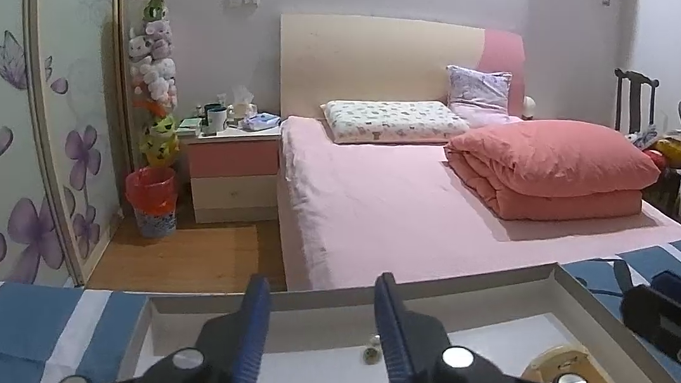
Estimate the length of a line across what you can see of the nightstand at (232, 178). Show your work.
Actual span ≈ 46.9 cm
Opposite edges: (230, 128), (234, 221)
Span in the image = √((234 − 230)² + (221 − 128)²) = 93 px
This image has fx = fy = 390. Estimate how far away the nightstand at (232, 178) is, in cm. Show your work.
Distance from the camera = focal length × actual span ÷ span in the image = 390 × 46.9 ÷ 93 = 196.7 cm
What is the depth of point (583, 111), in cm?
239.2
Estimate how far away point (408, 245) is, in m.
0.979
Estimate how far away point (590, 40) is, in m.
2.205
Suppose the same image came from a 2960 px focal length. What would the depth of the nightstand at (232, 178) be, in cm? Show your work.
Distance from the camera = focal length × actual span ÷ span in the image = 2960 × 46.9 ÷ 93 = 1492.7 cm
